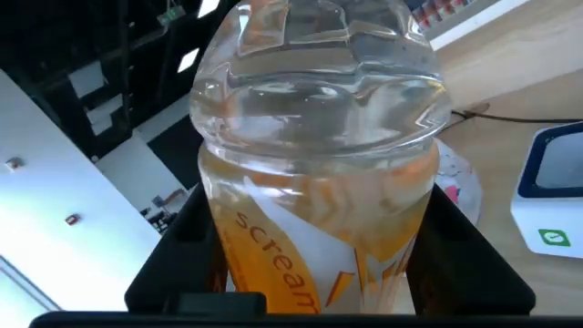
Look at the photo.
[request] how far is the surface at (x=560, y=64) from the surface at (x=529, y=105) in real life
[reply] 82 millimetres
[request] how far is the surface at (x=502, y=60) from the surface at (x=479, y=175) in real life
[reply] 244 millimetres
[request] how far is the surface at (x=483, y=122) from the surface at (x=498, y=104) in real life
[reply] 50 millimetres
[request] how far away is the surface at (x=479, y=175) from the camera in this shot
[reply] 383 millimetres
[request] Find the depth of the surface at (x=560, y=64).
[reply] 447 millimetres
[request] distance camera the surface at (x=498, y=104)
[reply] 502 millimetres
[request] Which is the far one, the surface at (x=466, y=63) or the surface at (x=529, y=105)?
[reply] The surface at (x=466, y=63)
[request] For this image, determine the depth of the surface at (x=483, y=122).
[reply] 488 millimetres
